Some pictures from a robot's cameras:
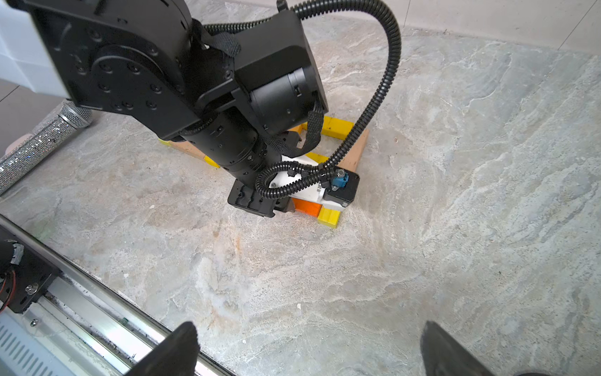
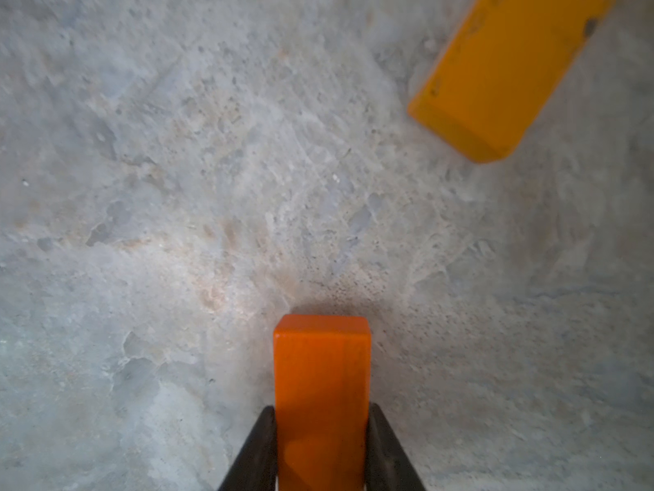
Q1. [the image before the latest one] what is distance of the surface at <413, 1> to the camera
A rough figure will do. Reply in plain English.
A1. From where the picture was taken, the surface at <413, 1> is about 21 inches away.

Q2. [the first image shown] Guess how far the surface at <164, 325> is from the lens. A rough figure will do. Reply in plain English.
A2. Seen from the camera, the surface at <164, 325> lies at a depth of 13 inches.

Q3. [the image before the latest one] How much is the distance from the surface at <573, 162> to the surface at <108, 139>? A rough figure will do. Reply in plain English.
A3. Taking depth into account, the surface at <573, 162> and the surface at <108, 139> are 33 inches apart.

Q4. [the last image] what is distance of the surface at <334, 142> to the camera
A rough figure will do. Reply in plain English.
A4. In camera coordinates, the surface at <334, 142> has a depth of 4 inches.

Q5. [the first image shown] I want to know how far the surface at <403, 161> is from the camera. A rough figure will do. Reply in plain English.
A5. The z-distance from the camera to the surface at <403, 161> is 16 inches.

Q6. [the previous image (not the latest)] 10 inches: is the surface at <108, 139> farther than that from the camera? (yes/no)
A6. yes

